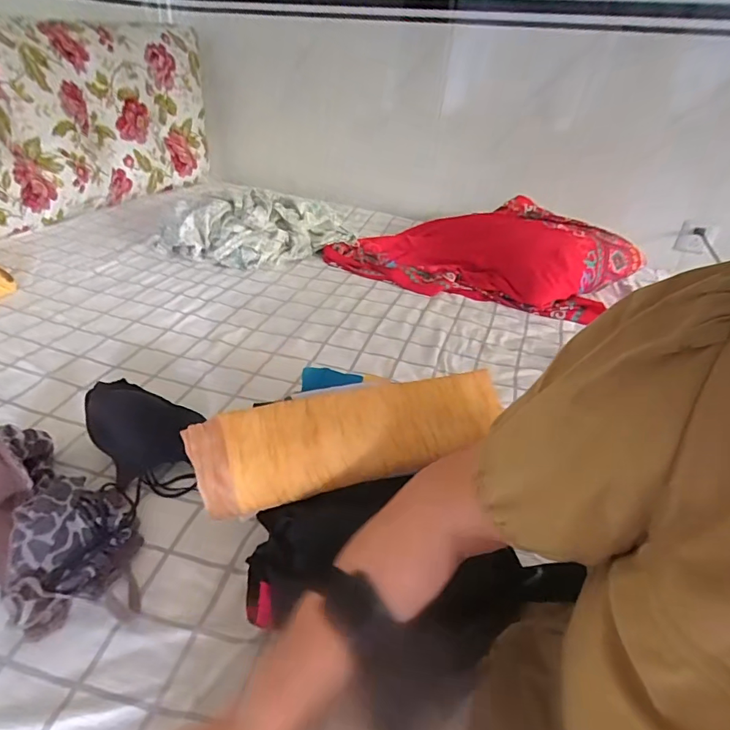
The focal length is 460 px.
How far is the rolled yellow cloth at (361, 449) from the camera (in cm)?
42.4
